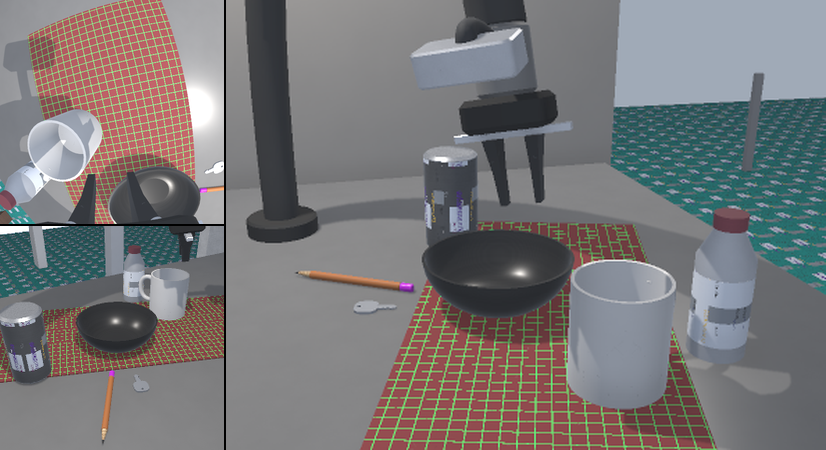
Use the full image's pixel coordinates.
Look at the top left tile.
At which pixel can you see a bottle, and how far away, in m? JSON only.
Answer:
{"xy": [21, 186], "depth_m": 0.201}

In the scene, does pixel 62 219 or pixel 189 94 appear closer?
pixel 189 94

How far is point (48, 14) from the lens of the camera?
0.833ft

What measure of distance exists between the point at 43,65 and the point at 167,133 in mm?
250

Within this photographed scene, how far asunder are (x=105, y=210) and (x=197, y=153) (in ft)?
0.716

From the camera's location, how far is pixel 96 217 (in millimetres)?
306

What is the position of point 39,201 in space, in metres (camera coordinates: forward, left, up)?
(0.327, 0.177, -0.223)

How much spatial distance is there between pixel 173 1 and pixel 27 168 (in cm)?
38.5

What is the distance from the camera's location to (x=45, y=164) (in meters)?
0.209

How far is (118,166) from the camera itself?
277mm

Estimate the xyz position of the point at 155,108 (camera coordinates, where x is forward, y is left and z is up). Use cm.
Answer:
(25.3, -6.9, 0.5)

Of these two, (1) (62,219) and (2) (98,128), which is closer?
(2) (98,128)

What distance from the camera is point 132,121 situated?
0.261m

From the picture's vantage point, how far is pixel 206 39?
22.3 cm

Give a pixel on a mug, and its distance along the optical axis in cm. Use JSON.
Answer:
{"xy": [63, 145], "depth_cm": 28.1}

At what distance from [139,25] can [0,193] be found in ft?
1.113

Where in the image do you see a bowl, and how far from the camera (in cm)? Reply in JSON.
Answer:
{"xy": [158, 192], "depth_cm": 27.1}

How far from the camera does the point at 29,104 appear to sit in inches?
11.31

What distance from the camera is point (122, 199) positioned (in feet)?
0.880

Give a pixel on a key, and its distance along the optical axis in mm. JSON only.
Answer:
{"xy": [216, 168], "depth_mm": 250}
